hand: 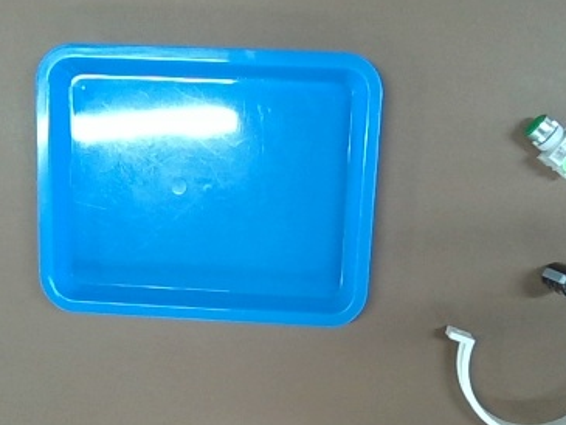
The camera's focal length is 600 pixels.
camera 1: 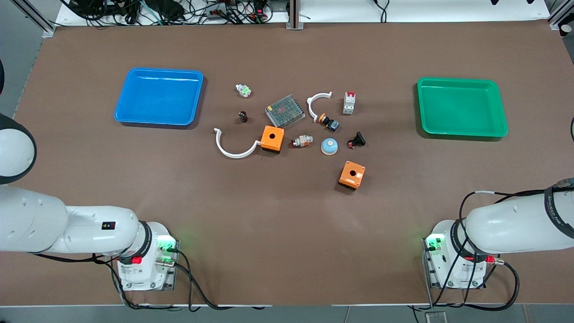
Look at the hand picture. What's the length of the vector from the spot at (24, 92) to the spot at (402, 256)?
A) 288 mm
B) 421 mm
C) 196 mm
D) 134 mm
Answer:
B
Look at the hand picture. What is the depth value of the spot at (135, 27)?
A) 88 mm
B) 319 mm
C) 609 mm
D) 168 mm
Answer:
C
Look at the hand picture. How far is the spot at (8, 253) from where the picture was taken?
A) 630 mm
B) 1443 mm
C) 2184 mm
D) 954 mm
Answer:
A
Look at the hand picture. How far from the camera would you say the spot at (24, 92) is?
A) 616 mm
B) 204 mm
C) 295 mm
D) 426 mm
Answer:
A
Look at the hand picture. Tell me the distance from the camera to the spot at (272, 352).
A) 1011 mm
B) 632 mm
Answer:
B
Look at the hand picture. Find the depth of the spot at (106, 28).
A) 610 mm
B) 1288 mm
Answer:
A
